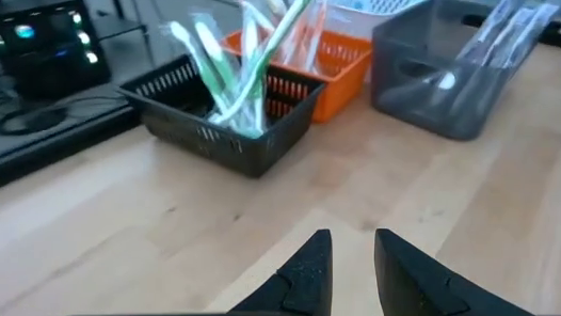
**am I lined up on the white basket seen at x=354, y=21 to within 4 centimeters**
no

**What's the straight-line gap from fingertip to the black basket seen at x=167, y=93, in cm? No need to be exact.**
about 30 centimeters

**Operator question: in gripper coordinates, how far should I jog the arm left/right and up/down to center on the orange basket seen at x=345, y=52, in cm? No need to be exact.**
right by 2 centimeters, up by 6 centimeters

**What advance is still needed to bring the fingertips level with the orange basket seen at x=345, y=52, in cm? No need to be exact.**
about 33 centimeters

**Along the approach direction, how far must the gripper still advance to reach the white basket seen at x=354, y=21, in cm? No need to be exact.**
about 32 centimeters

